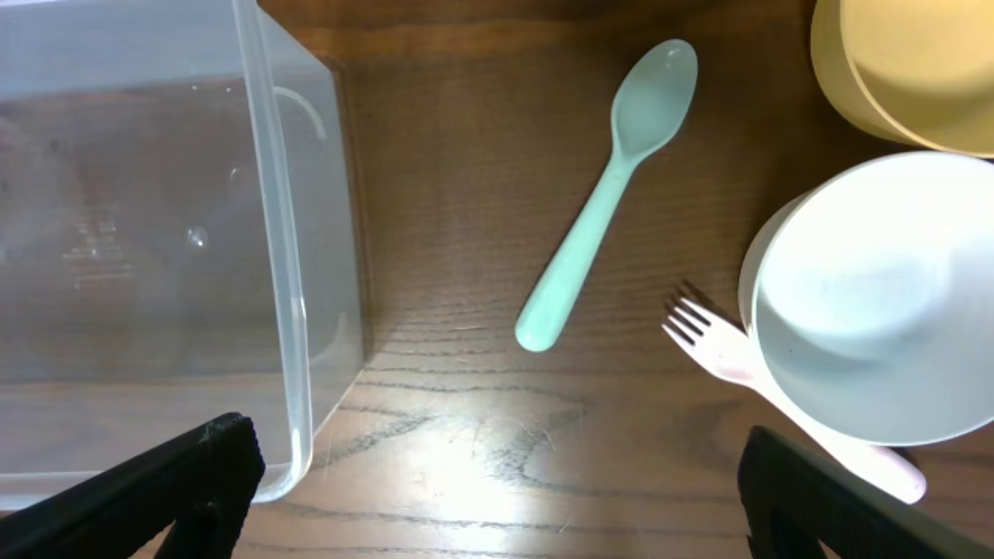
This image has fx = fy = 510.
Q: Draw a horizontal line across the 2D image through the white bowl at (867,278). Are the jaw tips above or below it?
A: below
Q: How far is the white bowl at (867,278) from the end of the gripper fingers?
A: approx. 237 millimetres
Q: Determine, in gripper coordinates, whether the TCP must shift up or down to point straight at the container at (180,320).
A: down
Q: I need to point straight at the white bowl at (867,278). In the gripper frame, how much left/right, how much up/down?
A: right 181 millimetres and down 30 millimetres
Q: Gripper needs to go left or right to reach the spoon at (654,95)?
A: right
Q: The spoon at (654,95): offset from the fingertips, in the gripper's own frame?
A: right 74 millimetres, up 51 millimetres and forward 174 millimetres
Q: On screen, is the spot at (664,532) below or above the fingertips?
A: below
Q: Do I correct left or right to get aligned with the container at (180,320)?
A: left
